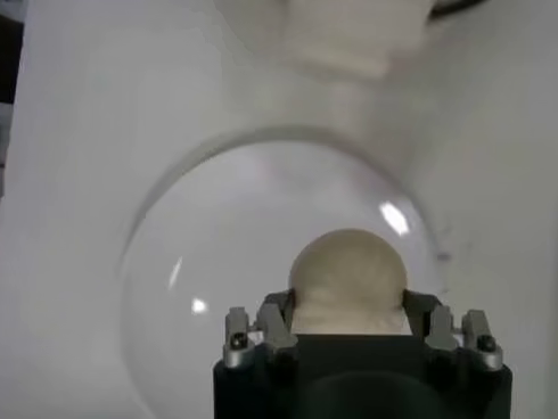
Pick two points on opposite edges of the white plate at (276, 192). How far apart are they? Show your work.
Physical size ≈ 32.2 cm
Opposite edges: (120, 336), (396, 186)
Apparent size = sqrt((396 - 120)^2 + (336 - 186)^2) = 314 px
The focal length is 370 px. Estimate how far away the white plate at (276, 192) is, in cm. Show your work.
Depth = focal length * physical size / apparent size = 370 * 32.2 / 314 = 37.9 cm
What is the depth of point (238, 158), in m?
0.368
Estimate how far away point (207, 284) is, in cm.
37.7
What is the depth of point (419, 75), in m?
0.427
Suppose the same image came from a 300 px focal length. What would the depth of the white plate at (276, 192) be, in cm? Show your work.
Depth = focal length * physical size / apparent size = 300 * 32.2 / 314 = 30.8 cm
